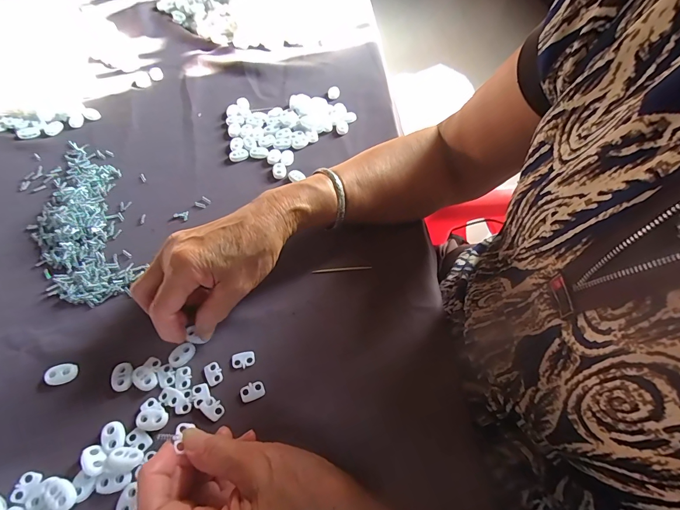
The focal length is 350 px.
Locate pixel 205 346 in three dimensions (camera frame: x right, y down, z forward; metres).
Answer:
(-0.116, 0.079, 0.296)

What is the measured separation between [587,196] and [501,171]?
0.548 feet

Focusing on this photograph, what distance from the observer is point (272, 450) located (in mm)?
201

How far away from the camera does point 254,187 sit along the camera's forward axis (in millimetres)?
407

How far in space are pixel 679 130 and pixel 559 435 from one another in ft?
0.580

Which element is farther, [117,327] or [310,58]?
[310,58]

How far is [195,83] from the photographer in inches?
20.29

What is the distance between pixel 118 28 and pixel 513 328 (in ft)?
2.361

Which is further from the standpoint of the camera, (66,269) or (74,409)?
(66,269)

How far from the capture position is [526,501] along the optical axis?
0.919 feet

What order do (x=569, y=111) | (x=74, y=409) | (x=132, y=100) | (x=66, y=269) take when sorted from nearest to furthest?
(x=569, y=111) → (x=74, y=409) → (x=66, y=269) → (x=132, y=100)

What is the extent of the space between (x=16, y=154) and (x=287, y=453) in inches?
18.86

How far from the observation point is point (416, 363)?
0.985 feet

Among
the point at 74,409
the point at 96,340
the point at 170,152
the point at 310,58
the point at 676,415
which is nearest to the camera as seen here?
the point at 676,415

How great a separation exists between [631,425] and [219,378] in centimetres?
26.9

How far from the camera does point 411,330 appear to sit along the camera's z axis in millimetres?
313

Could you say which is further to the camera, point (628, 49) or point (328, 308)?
point (328, 308)

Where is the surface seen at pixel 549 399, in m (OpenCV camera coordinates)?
(0.129, 0.090, 0.210)

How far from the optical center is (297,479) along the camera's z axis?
19.2 cm

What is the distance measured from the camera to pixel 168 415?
10.44 inches

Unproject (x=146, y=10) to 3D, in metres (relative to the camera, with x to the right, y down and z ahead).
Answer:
(-0.339, -0.427, 0.631)

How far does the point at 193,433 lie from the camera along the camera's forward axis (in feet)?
0.728

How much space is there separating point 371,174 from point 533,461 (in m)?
0.273
